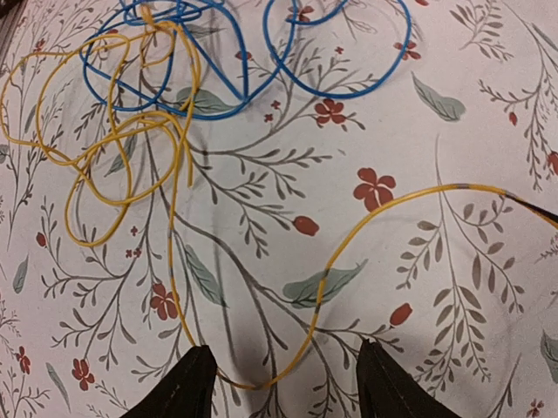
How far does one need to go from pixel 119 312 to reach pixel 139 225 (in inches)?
1.64

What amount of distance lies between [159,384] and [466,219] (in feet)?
0.389

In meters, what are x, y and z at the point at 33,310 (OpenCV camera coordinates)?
(-0.145, 0.061, 0.126)

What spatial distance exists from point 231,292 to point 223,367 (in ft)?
0.106

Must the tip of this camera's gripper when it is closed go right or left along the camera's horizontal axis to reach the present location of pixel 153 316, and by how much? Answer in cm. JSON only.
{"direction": "left", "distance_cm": 5.6}

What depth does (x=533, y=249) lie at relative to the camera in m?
0.092

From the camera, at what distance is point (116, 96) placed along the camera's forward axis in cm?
13.5

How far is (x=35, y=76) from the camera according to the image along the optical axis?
15.6cm

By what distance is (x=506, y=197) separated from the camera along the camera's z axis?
0.098 m

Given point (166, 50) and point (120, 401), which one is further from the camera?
point (166, 50)

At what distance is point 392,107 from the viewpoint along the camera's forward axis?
0.111 m

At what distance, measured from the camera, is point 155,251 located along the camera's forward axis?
117 mm

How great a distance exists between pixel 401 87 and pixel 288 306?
0.328 ft

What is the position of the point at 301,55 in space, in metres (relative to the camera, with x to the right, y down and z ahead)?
(0.009, -0.068, 0.120)

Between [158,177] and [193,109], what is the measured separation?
3.3cm

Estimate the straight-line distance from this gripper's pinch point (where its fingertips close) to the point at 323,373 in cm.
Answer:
2.0

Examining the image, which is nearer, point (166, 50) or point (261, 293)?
point (261, 293)

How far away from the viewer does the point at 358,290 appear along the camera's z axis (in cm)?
10.3

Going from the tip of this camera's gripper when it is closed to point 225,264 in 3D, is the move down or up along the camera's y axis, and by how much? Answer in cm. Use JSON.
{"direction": "up", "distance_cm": 3.0}

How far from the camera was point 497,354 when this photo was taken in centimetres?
8.9

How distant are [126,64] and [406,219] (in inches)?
6.32

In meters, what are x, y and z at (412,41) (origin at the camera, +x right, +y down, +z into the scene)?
(0.061, -0.077, 0.114)

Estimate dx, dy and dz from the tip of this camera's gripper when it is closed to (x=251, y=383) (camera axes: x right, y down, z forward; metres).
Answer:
(-0.013, 0.018, 0.010)

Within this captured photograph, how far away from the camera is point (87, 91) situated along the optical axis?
0.140 m

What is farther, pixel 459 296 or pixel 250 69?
pixel 250 69
